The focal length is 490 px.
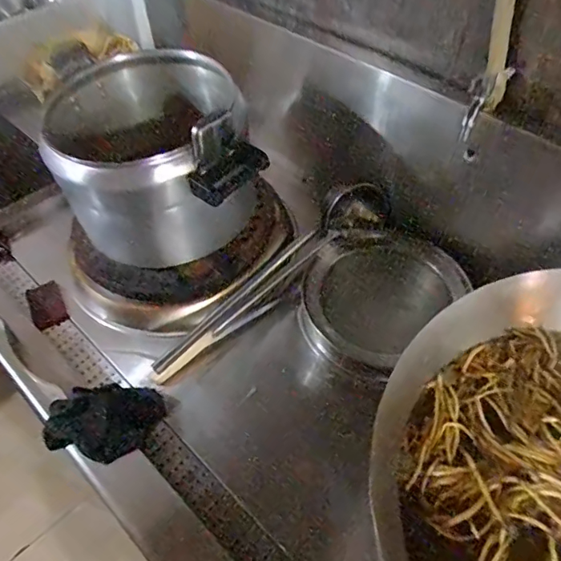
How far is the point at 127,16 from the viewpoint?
1830 mm

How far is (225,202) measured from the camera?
803 millimetres

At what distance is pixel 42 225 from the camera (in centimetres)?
110.0

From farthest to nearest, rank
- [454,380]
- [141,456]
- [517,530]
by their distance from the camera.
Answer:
1. [141,456]
2. [454,380]
3. [517,530]

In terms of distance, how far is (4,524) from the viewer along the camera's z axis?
4.454 feet

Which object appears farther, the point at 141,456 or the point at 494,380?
the point at 141,456

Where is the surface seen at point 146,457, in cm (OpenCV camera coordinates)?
(-20.1, 26.5, 73.3)

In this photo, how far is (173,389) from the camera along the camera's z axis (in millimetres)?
822

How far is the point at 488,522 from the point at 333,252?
547mm

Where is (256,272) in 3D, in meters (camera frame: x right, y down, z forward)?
(-0.046, -0.014, 0.926)

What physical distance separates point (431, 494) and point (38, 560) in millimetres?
1276

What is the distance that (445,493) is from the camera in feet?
1.807

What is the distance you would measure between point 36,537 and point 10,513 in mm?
100

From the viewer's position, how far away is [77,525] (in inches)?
53.82

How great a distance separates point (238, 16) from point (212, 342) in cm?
71.3

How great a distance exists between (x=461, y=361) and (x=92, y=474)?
55.8 cm

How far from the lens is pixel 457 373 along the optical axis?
64.0 centimetres

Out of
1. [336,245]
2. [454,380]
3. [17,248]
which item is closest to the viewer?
[454,380]

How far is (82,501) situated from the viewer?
1.377m

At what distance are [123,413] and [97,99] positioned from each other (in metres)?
0.629

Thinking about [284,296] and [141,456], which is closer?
[141,456]

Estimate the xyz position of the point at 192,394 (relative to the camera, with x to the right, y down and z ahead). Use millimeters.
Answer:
(-152, 197, 844)

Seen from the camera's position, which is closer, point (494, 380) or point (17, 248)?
point (494, 380)
